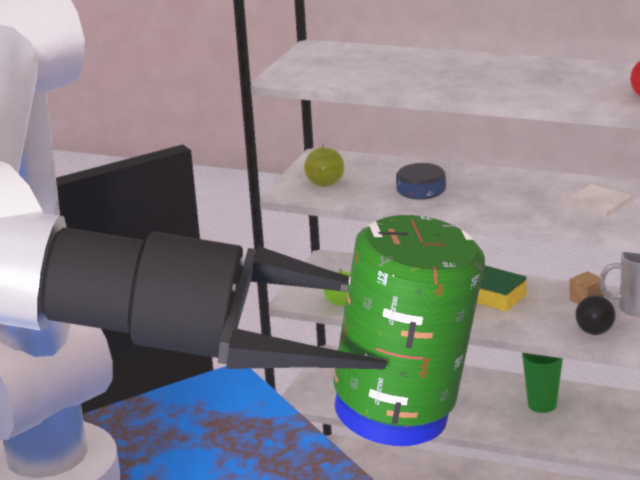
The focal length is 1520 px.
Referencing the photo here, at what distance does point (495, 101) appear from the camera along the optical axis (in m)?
2.400

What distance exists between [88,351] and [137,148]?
10.547 ft

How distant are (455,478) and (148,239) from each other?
2086 millimetres

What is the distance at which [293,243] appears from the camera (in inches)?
154.75

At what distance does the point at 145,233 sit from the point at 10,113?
0.528 m

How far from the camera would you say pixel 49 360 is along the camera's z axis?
128.9 centimetres

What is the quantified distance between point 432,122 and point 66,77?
294.3 centimetres

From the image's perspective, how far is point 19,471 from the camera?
4.397 ft

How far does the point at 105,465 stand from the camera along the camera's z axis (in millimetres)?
1351

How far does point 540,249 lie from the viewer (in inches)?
150.37

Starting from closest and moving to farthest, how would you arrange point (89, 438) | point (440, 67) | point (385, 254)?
point (385, 254)
point (89, 438)
point (440, 67)

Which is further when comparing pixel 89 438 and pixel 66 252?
pixel 89 438

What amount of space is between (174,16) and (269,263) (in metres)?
3.348

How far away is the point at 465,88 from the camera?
2.460 m

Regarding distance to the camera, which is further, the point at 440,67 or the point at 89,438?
the point at 440,67

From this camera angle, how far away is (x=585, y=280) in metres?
2.645

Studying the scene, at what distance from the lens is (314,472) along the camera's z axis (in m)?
1.382

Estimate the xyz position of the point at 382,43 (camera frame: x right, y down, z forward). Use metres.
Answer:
(0.166, -0.522, 4.044)

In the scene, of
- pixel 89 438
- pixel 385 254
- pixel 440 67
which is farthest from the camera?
pixel 440 67

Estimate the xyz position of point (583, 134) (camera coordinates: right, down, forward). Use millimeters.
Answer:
(682, -273, 3943)

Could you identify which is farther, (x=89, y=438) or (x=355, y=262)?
(x=89, y=438)

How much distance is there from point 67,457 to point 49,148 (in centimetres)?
28.9

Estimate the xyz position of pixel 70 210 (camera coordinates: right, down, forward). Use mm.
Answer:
(-249, -29, 1523)
